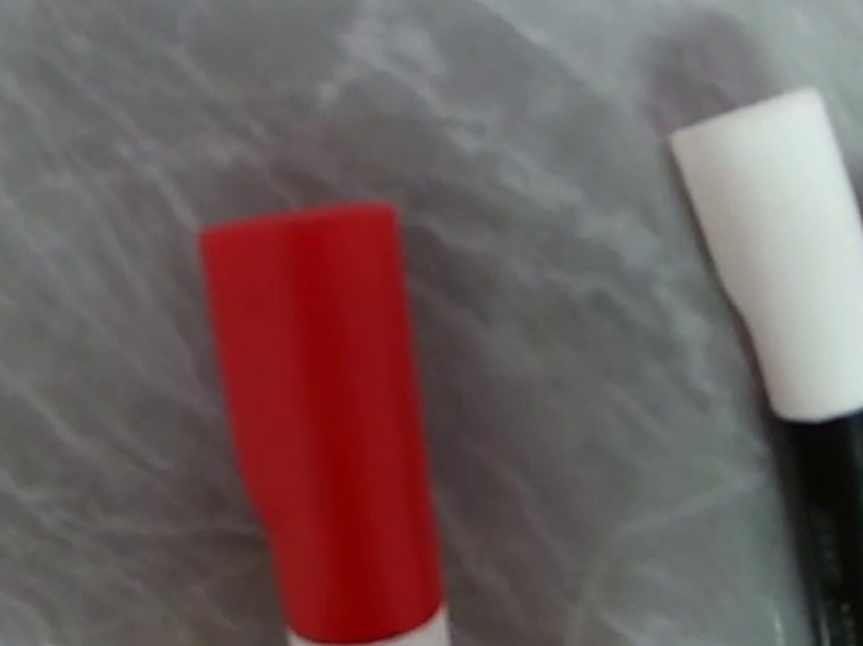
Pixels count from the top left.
1. If you number the objects in this photo along a horizontal line so that the long red cap at [304, 287] gets a smaller number than the white cap at [761, 167], do you start counting from the left or right?
left
2. After a left-right flip of the picture, where would the white cap at [761, 167] sit relative to the long red cap at [304, 287]: right or left?
left
